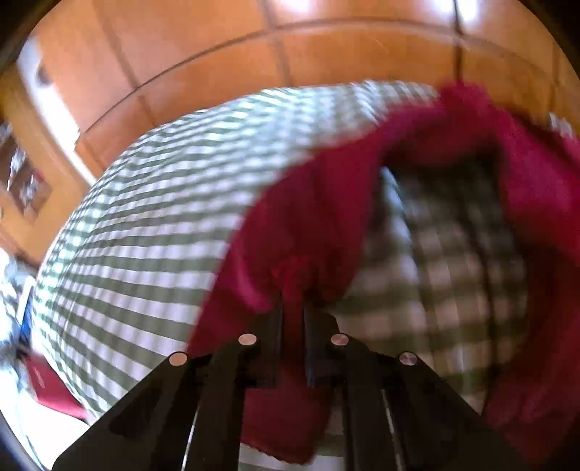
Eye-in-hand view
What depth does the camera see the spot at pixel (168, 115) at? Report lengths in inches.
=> approximately 19.7 inches
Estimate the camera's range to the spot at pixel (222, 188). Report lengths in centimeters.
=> approximately 23.4 centimeters
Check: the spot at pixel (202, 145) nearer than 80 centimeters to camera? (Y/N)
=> Y
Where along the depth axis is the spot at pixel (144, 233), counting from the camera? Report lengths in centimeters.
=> approximately 23.0 centimeters
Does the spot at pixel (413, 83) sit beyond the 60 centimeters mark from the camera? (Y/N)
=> N
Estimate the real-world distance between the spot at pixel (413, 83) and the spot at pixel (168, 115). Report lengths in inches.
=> approximately 24.5 inches
